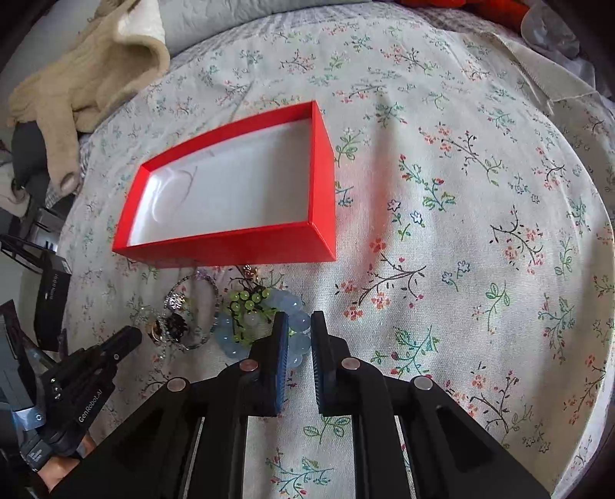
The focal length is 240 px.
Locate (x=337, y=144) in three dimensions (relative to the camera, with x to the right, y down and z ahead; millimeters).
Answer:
(31, -99, 185)

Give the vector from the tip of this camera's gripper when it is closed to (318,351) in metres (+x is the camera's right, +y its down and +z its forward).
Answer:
(0.006, -0.001, -0.041)

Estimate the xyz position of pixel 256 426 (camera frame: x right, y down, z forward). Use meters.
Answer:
(-0.030, 0.113, 0.129)

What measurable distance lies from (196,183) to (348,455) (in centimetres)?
22.7

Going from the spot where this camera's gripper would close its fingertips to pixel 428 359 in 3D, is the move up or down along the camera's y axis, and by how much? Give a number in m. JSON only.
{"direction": "down", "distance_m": 0.025}

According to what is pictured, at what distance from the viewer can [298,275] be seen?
0.159 m

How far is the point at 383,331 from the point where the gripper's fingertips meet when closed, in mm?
50

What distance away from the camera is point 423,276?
0.137 meters

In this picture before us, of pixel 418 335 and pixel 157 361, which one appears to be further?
pixel 157 361

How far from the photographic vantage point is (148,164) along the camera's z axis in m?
0.183

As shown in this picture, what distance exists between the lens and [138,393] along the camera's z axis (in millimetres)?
165

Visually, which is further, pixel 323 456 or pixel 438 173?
pixel 438 173

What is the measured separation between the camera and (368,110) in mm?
188

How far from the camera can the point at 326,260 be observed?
0.152m

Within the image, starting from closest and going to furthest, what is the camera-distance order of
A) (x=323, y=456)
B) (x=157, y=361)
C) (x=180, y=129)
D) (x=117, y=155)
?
(x=323, y=456)
(x=157, y=361)
(x=180, y=129)
(x=117, y=155)

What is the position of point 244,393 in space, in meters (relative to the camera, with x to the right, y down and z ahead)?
(-0.019, 0.044, 0.067)

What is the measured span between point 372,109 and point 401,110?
0.029 metres

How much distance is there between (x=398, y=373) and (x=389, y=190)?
0.123 m

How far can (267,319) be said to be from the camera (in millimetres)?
145

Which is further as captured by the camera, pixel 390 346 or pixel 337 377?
pixel 390 346

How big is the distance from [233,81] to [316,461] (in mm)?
470

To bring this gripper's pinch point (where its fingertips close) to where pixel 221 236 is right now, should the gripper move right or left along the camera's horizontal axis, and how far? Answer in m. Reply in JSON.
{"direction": "left", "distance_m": 0.043}

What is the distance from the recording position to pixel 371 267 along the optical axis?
145mm

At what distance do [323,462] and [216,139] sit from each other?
24.5cm

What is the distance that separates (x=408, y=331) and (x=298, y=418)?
0.087m

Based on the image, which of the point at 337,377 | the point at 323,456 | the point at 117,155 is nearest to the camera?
the point at 337,377

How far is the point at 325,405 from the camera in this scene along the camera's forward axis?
2.54 inches
